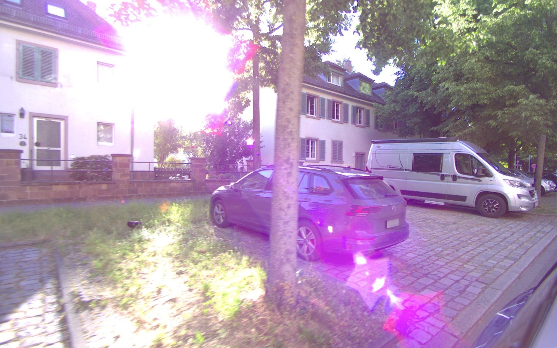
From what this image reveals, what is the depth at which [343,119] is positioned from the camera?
20.9 metres

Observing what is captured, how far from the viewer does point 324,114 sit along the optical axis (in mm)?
19451

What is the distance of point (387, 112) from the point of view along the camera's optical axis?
18277 mm

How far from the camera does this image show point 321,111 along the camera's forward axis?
19.3m

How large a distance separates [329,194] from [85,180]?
1126 cm

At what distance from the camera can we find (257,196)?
5.44m

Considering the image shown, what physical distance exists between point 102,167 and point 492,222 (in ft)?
46.5

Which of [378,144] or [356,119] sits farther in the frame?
[356,119]

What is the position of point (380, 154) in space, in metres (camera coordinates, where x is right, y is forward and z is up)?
(4.37, 11.85, 0.66)

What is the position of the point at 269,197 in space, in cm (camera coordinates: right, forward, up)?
(-10, 521, -47)

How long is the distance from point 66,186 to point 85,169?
293 centimetres

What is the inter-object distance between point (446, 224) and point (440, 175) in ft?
10.7

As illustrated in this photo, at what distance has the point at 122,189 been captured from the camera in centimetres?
1032

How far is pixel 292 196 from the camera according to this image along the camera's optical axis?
15.9 ft

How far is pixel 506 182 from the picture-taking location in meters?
8.75

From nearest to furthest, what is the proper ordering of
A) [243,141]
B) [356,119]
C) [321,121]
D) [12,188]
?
[12,188] → [243,141] → [321,121] → [356,119]

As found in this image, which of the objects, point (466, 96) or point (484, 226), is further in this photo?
point (466, 96)

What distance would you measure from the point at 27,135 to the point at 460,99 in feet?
56.7

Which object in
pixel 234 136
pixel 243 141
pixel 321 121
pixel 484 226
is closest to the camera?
pixel 484 226

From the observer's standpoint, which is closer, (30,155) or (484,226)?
(484,226)

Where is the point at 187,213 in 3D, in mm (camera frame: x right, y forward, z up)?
(-2075, 6819, -986)

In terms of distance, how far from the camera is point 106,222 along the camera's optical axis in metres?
5.74

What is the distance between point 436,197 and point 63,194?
1260 centimetres
